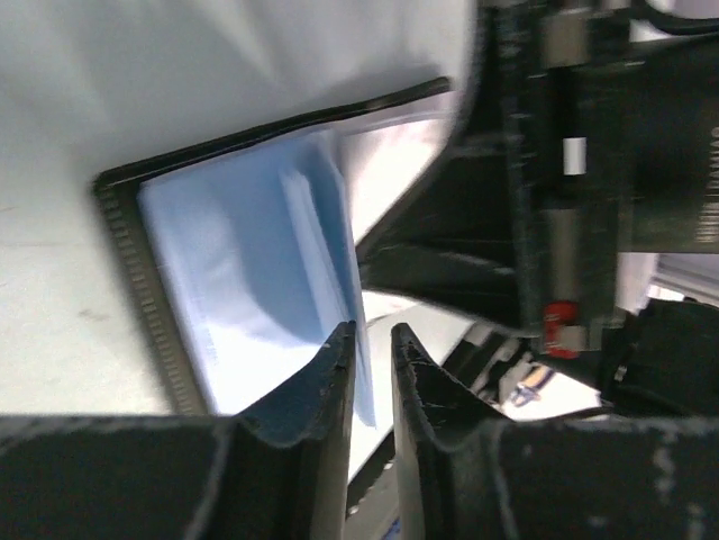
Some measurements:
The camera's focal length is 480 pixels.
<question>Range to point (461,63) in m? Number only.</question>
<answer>0.221</answer>
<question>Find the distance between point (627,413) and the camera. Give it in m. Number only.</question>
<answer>0.304</answer>
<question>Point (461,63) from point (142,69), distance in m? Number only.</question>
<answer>0.145</answer>
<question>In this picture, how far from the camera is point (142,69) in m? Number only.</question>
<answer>0.131</answer>
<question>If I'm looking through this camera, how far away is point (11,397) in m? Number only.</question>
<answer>0.136</answer>
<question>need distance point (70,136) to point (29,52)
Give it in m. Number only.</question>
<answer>0.020</answer>
